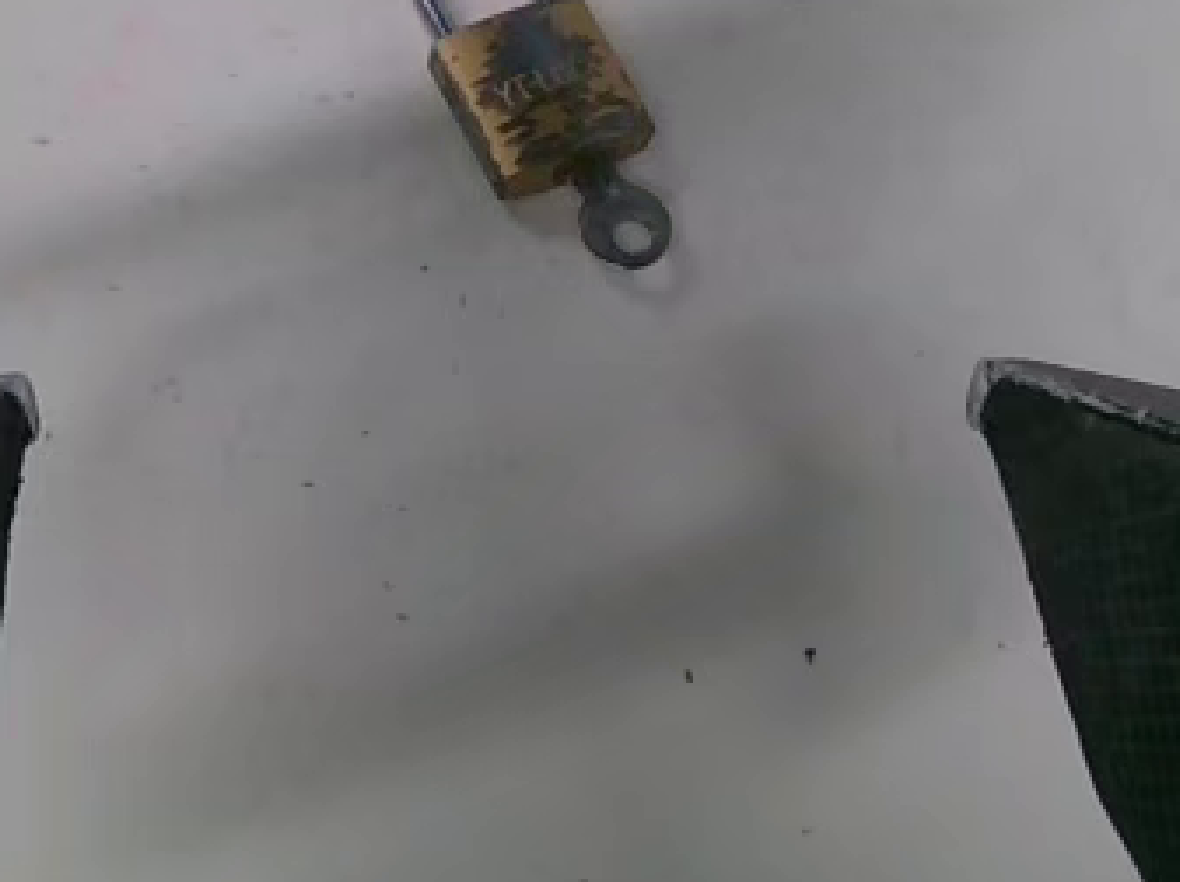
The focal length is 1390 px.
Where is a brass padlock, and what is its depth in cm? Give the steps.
Location: (537, 89)
Edges: (468, 139), (618, 57)
Apparent size = √((618 − 468)² + (139 − 57)²) = 171 px
Physical size ≈ 2.1 cm
Distance = focal length × physical size ÷ apparent size = 1390 × 2.1 ÷ 171 = 17.1 cm
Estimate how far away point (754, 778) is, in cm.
14.6
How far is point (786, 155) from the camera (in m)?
0.179
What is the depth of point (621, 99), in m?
0.166
